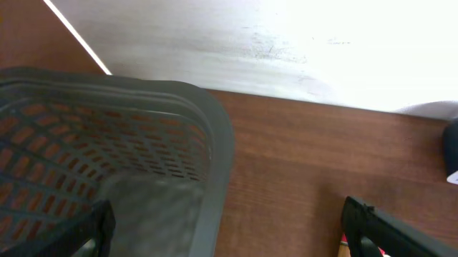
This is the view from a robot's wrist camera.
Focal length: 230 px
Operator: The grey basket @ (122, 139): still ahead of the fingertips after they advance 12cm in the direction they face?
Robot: Yep
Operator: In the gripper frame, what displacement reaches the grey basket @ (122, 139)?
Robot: 15.2cm to the left; 8.5cm down; 21.7cm forward
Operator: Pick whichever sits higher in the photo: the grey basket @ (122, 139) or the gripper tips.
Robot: The grey basket @ (122, 139)
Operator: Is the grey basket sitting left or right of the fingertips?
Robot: left
